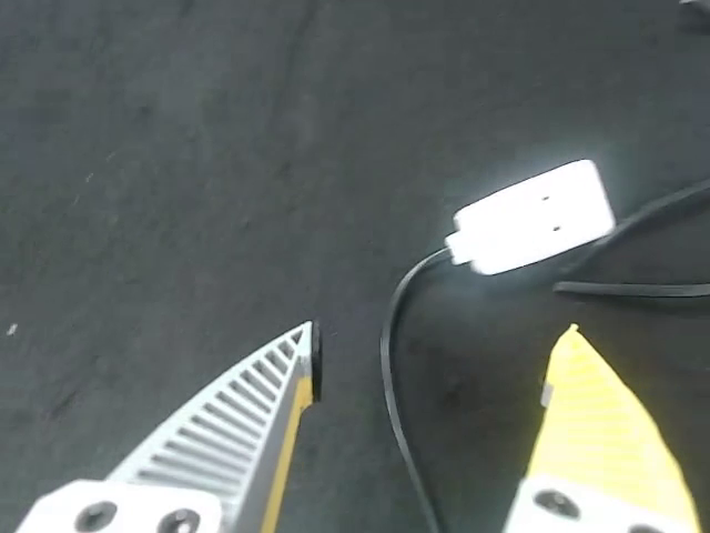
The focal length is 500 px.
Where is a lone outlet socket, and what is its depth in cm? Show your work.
Location: (533, 217)
Opposite edges: (451, 253), (605, 192)
Span in pixels = sqrt((605 - 451)**2 + (253 - 192)**2) = 166 px
True span ~ 5.9 cm
Distance = focal length * true span / span in pixels = 500 * 5.9 / 166 = 17.8 cm
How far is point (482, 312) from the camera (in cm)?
19.6
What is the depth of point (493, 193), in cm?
20.7
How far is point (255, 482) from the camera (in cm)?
8.3
